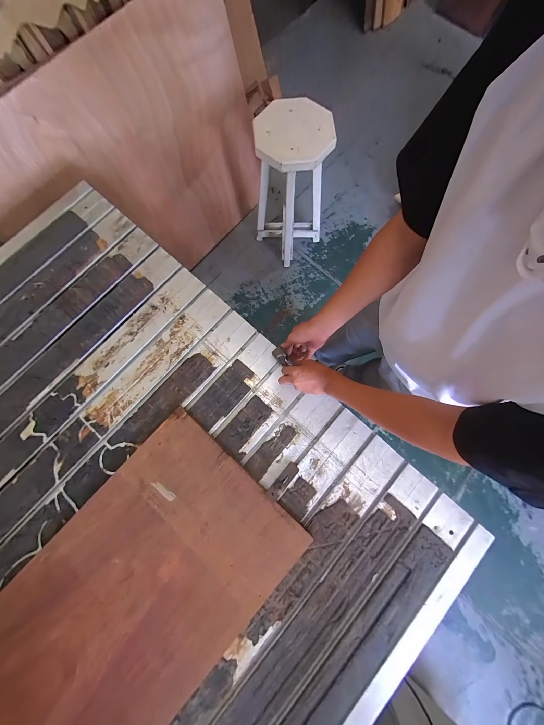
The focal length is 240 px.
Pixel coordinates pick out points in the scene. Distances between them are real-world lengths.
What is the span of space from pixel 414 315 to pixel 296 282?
3.967 ft

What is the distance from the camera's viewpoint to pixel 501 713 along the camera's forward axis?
1.128m

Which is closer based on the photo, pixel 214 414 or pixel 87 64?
pixel 214 414

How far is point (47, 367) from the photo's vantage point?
0.646 metres

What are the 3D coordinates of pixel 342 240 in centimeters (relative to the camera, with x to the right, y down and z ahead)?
(46.7, -80.5, 156.8)

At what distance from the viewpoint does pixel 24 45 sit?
0.753m

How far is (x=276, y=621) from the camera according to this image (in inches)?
20.88

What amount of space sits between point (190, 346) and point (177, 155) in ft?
3.489

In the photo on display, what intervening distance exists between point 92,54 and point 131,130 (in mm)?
220

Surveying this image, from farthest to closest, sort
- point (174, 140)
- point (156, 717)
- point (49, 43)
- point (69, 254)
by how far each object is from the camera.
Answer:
point (174, 140) → point (49, 43) → point (69, 254) → point (156, 717)

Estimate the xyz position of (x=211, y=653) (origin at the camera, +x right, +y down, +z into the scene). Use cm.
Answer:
(-12.9, 62.7, 51.2)

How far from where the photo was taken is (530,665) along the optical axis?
1144 mm

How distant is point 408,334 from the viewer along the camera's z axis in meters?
0.402

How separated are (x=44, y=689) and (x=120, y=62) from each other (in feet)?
5.408

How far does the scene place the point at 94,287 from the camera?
684 millimetres

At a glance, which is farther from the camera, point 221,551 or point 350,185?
point 350,185

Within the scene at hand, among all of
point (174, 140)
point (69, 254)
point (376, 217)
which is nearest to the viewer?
point (69, 254)

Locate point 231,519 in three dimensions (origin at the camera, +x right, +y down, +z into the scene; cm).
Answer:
(-9.4, 36.7, 55.4)

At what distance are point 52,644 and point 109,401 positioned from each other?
519 millimetres

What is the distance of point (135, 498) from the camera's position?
1.846 feet

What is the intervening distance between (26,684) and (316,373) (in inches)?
34.89

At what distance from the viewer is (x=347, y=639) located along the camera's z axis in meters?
0.530

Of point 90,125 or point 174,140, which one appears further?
point 174,140
